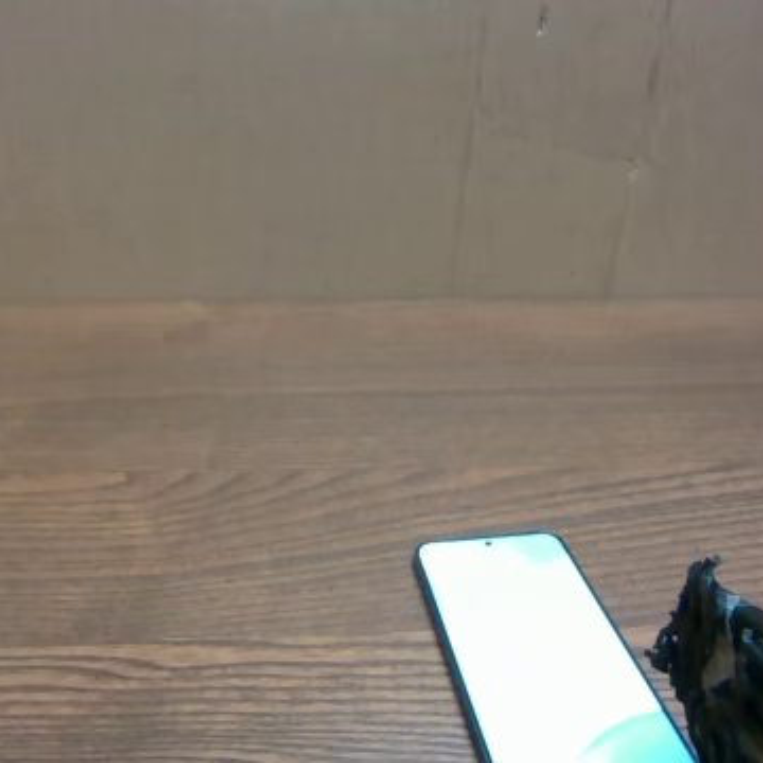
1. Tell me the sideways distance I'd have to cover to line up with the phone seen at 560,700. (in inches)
right by 4.0
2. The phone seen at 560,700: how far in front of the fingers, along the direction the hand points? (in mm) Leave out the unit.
112
